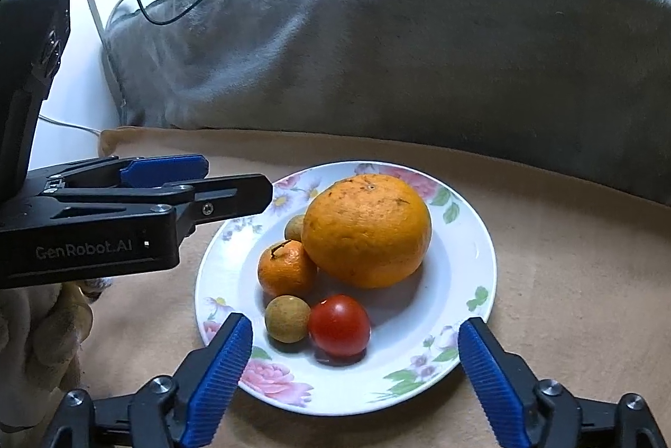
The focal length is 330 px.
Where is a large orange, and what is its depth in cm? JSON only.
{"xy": [366, 228], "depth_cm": 16.1}
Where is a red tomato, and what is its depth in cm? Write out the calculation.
Location: (339, 324)
Edge pixels: (325, 298), (354, 355)
Span in the image = sqrt((354 - 325)^2 + (355 - 298)^2) = 64 px
Actual span ≈ 3.3 cm
Depth = focal length * actual span / span in the image = 330 * 3.3 / 64 = 17.0 cm
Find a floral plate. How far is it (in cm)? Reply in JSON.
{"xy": [416, 316], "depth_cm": 17.8}
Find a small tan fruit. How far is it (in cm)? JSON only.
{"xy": [286, 314], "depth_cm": 16.9}
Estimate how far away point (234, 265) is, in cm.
20.6
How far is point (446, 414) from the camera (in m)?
0.144
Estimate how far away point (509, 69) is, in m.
0.187
